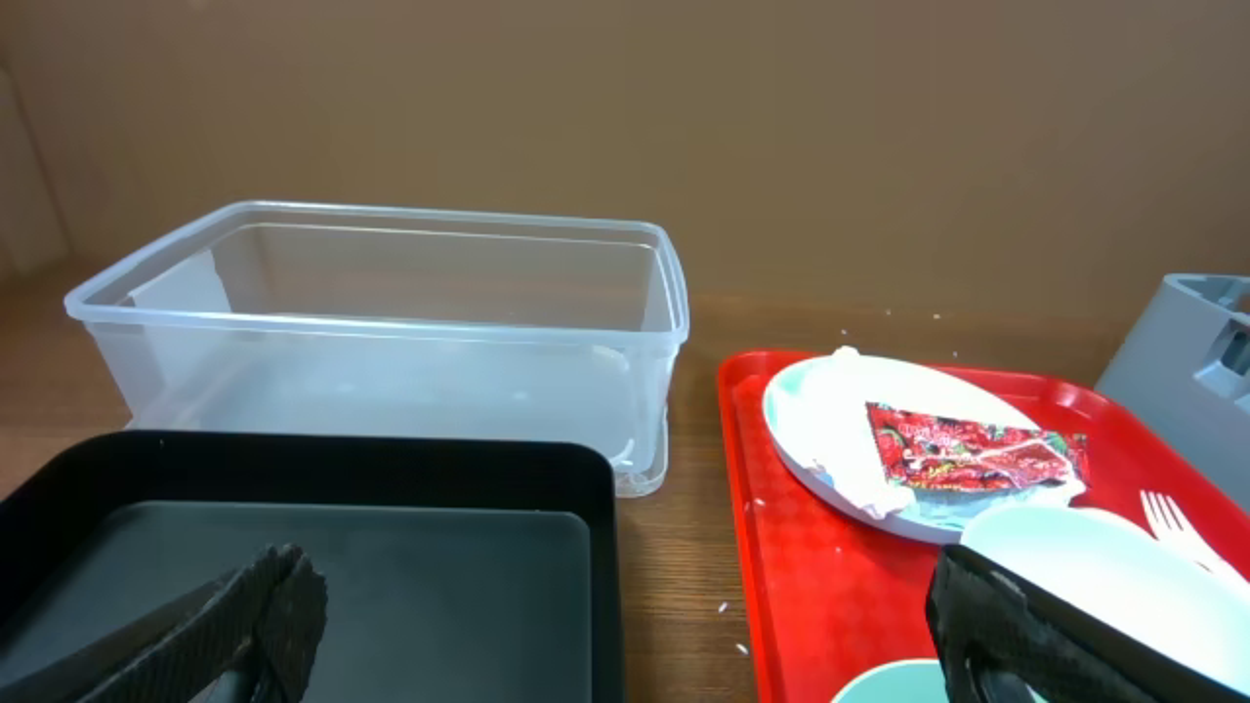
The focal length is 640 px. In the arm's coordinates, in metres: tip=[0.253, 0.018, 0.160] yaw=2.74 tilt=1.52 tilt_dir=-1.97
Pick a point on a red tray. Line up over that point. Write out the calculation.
Red tray: at (834, 575)
Going straight down, the gripper lands: below the picture
Offset right in the picture ≈ 0.119 m
Offset up in the picture ≈ 0.160 m
Picture right, in the arm's axes = (cos(yaw), sin(yaw)) = (cos(2.74), sin(2.74)) = (-0.920, 0.391)
Picture up, in the arm's axes = (-sin(yaw), cos(yaw)) = (-0.391, -0.920)
Move = offset right · picture right + offset up · picture up = 0.119 · (-0.920, 0.391) + 0.160 · (-0.391, -0.920) = (-0.172, -0.101) m
Goal = tip + move = (0.253, 0.018) + (-0.172, -0.101) = (0.081, -0.083) m
Distance to move = √((-0.172)² + (-0.101)²) = 0.199 m
Lined up before the move (within 0.02 m)? 0.199 ≥ 0.02, so no
